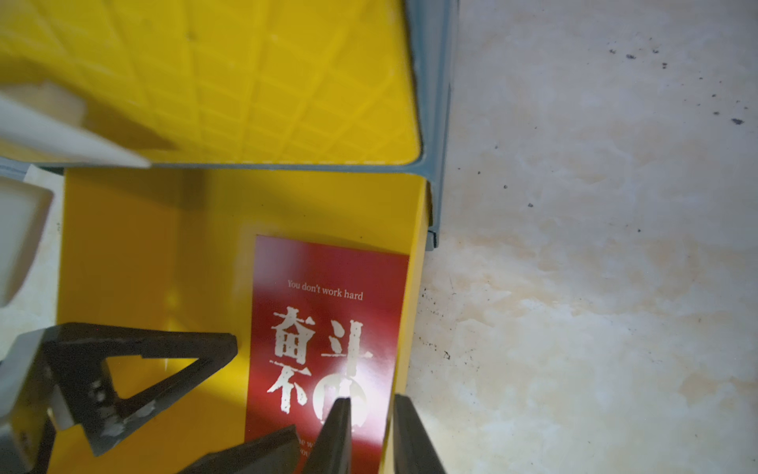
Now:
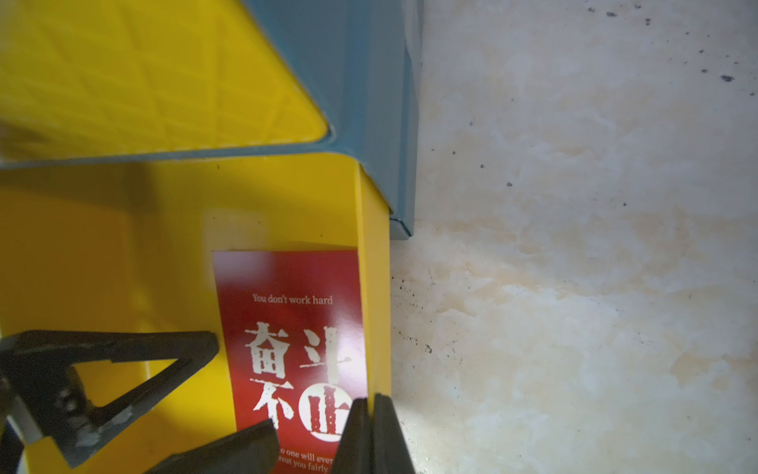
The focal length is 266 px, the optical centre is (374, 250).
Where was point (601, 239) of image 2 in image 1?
[616, 261]
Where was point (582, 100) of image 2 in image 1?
[602, 132]
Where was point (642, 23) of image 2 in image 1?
[659, 66]
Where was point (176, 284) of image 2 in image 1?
[223, 277]
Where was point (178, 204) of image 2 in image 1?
[232, 204]
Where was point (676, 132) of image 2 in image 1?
[689, 167]
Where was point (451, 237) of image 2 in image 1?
[472, 251]
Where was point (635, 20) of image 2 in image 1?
[652, 63]
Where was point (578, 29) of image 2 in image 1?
[599, 68]
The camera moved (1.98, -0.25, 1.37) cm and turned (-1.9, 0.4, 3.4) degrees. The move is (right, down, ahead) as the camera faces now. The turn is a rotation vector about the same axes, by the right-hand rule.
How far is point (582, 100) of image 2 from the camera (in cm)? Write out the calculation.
Same point in image 1: (602, 132)
Lens distortion: small, but non-square pixels can throw off triangulation
Depth: about 18.8 cm
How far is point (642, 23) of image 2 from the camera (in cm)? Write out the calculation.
Same point in image 1: (659, 66)
Lens distortion: small, but non-square pixels can throw off triangulation
Depth: about 18.2 cm
